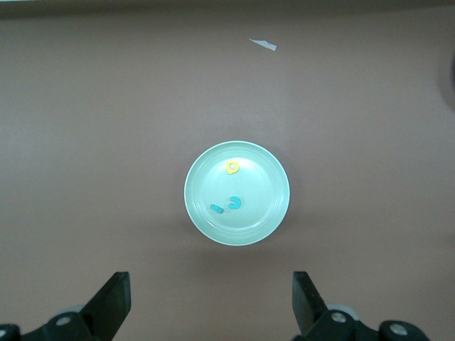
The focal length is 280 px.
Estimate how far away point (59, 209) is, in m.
0.56
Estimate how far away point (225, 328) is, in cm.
55.0
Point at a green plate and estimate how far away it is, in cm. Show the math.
Location: (236, 184)
Edge pixels: (213, 146), (260, 240)
Span in pixels = sqrt((260 - 213)**2 + (240 - 146)**2) = 105 px
Real span ~ 19.7 cm
Depth = focal length * real span / span in pixels = 280 * 19.7 / 105 = 52.5 cm
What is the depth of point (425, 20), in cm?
51.7
